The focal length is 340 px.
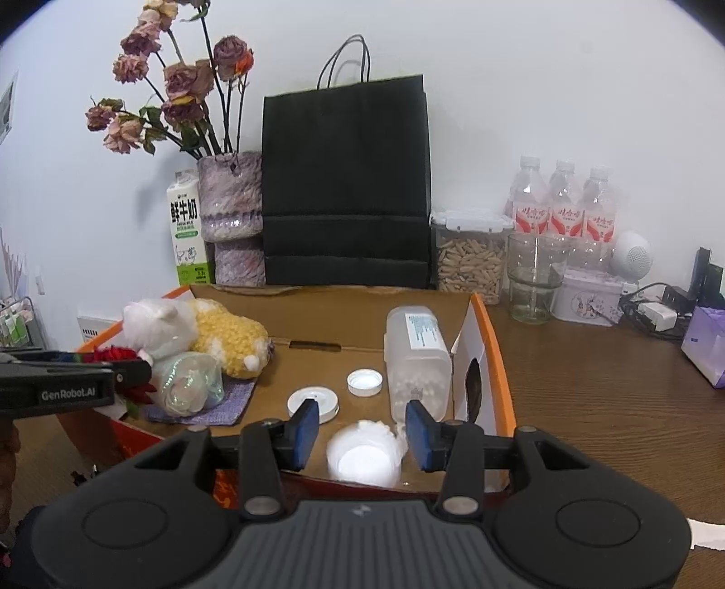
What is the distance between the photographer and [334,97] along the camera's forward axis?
0.40 metres

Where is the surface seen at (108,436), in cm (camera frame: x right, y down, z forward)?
(-15.8, 6.8, 15.7)

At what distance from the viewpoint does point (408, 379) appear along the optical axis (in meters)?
0.23

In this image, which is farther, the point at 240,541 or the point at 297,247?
the point at 297,247

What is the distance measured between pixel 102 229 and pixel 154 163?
12.82 inches

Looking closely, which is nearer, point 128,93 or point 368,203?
point 368,203

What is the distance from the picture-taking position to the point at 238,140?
0.44 metres

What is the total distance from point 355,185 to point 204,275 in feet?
1.14

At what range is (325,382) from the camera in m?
0.31

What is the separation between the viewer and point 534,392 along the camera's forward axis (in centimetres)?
27.8

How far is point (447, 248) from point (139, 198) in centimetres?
75.5

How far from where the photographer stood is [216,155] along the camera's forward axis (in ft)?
1.49

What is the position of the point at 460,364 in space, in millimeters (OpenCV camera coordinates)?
(88, 34, 294)

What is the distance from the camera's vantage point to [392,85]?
0.37 m

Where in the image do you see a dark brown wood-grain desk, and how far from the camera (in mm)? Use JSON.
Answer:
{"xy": [612, 390], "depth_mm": 266}

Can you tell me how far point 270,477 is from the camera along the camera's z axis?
0.218ft

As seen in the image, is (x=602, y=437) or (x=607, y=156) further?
(x=607, y=156)

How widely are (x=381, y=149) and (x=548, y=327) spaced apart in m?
0.33
